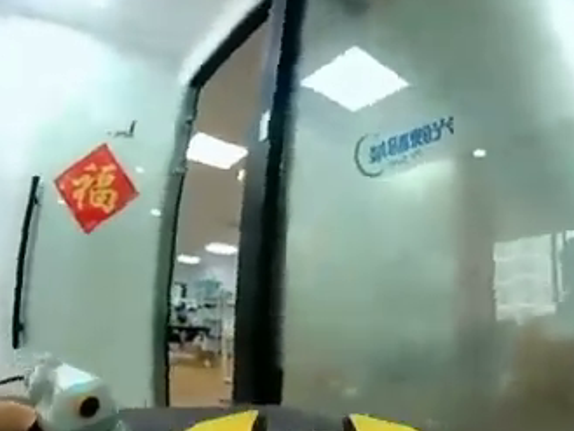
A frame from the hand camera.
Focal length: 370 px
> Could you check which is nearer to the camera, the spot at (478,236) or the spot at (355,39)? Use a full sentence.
In the depth comparison of the spot at (478,236) and the spot at (355,39), the closer one is the spot at (478,236).
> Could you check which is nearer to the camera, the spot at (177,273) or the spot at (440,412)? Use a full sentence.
In the depth comparison of the spot at (177,273) and the spot at (440,412), the closer one is the spot at (440,412).
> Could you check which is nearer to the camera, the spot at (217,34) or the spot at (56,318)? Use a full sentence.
In the depth comparison of the spot at (217,34) and the spot at (56,318), the closer one is the spot at (56,318).
